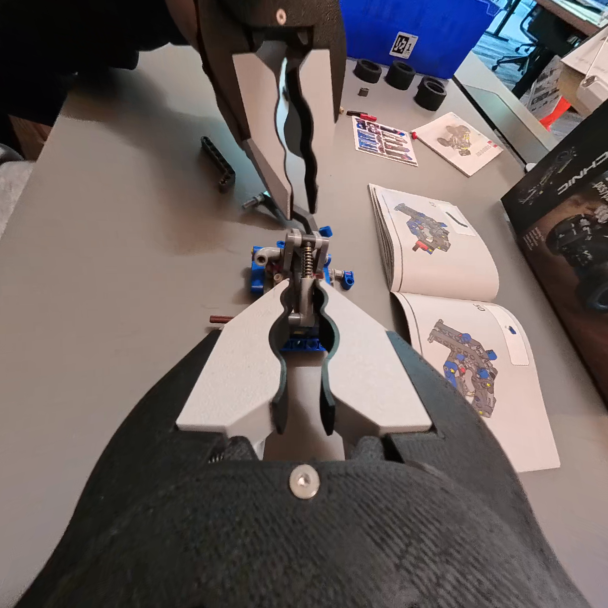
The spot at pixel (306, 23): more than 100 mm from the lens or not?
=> Yes.
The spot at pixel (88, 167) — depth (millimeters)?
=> Its depth is about 198 mm.
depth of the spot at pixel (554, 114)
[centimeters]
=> About 230.9 cm.
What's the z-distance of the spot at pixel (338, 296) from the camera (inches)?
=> Roughly 4.5 in from the viewpoint.
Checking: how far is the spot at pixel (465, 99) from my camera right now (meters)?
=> Looks like 0.476 m.
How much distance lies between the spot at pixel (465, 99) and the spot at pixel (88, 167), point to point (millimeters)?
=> My estimate is 610 mm.
